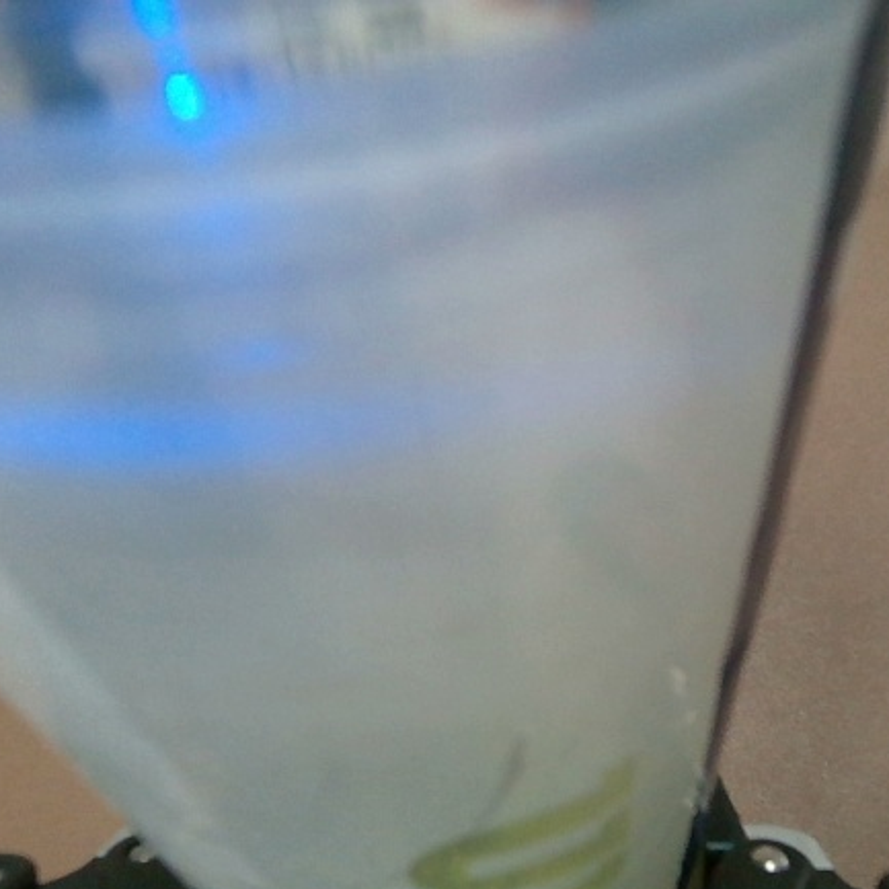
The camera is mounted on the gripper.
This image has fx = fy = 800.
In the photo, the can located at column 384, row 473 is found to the left of the gripper.
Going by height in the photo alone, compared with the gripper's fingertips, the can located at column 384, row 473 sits higher.
